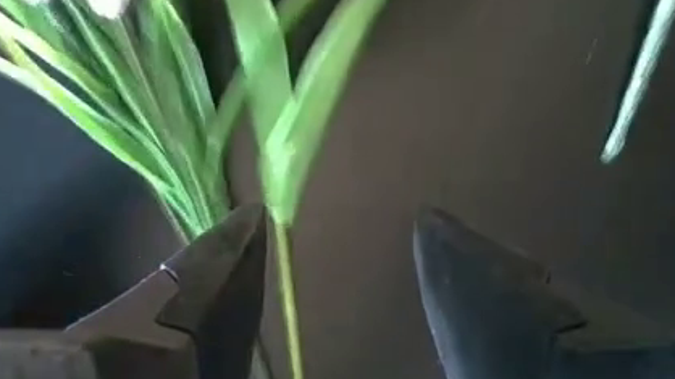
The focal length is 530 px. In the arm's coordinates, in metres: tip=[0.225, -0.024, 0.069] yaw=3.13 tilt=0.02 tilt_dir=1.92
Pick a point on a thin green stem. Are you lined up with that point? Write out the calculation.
Thin green stem: pixel (288, 313)
Going straight down, the gripper lands at: (327, 116)
Offset right in the image ≈ -0.015 m
Offset up in the image ≈ -0.090 m
Image right, in the arm's axes = (cos(yaw), sin(yaw)) = (cos(3.13), sin(3.13)) = (-1.000, 0.012)
Image up, in the arm's axes = (-sin(yaw), cos(yaw)) = (-0.012, -1.000)
Move = offset right × image right + offset up × image up = -0.015 × (-1.000, 0.012) + (-0.090) × (-0.012, -1.000) = (0.016, 0.090) m
New position = tip + move = (0.225, -0.024) + (0.016, 0.090) = (0.241, 0.066) m
Length of the move = √(0.016² + 0.090²) = 0.091 m
Lined up (within 0.02 m)? 0.091 ≥ 0.02, so no
